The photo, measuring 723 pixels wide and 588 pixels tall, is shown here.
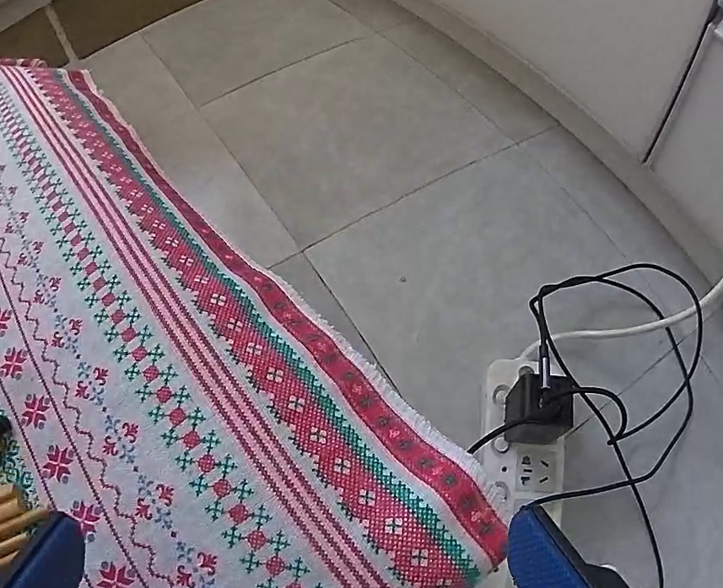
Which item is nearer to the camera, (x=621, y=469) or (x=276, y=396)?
(x=276, y=396)

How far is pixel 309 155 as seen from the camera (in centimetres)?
59.7

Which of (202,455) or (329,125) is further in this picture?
(329,125)

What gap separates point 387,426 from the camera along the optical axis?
196 millimetres

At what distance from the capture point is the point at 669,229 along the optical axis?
526 mm

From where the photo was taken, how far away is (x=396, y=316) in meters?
0.490

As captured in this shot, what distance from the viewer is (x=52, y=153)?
26.4 cm

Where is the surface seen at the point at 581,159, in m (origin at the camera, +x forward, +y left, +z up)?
(0.586, -0.271, 0.170)

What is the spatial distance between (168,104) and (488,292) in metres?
0.501

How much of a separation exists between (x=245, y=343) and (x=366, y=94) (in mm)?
530

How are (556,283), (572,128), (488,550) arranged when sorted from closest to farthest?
(488,550) < (556,283) < (572,128)

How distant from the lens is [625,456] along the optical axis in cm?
40.8

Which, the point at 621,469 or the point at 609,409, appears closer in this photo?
the point at 621,469

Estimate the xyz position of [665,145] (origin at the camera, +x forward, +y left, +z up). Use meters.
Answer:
(0.430, -0.296, 0.153)

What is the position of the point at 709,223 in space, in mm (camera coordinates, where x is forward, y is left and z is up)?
(422, -339, 81)

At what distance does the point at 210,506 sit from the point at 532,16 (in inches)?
22.04

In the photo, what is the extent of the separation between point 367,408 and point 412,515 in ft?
0.158

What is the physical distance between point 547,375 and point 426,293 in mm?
180

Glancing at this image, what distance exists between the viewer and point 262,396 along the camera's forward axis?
18.7cm

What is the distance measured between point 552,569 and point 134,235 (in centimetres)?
21.6

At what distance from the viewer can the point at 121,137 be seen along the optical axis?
298mm

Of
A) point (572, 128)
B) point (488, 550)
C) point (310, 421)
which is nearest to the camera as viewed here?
point (488, 550)

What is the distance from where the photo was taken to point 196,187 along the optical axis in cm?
58.4
